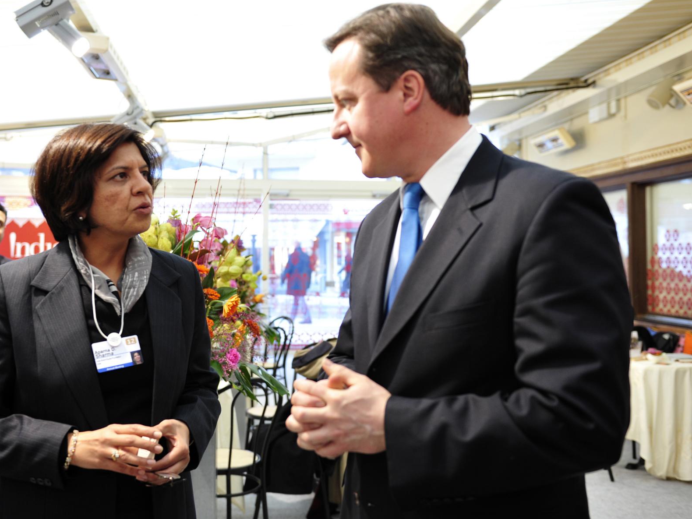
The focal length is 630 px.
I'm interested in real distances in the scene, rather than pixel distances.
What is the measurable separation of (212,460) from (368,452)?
1.94 metres

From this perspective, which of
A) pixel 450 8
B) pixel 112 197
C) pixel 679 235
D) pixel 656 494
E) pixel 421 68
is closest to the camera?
pixel 421 68

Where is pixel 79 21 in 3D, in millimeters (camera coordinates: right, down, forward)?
(-1924, -1715, 4572)

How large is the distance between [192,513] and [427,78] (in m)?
1.35

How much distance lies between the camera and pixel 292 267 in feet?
37.8

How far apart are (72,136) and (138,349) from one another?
0.60 metres

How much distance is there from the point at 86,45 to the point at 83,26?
0.47m

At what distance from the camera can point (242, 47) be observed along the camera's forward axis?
606cm

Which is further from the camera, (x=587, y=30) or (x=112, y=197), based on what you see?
(x=587, y=30)

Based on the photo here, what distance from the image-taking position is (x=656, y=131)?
702cm

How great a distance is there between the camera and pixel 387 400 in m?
0.91

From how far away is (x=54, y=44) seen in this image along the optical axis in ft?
18.1

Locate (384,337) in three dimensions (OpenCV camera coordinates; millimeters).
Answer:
(62, 124, 1002)

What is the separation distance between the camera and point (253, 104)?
6.82 m

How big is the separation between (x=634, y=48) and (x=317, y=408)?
23.1ft

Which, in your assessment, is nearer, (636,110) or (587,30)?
(587,30)

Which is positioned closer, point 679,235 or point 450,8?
point 450,8

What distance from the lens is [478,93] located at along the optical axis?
735cm

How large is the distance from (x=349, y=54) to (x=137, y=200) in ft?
2.87

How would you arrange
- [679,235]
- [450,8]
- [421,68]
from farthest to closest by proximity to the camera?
[679,235]
[450,8]
[421,68]

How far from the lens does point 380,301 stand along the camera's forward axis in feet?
3.59

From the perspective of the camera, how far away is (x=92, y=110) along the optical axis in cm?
773

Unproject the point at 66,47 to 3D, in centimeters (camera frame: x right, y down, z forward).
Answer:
(-189, -144, 429)
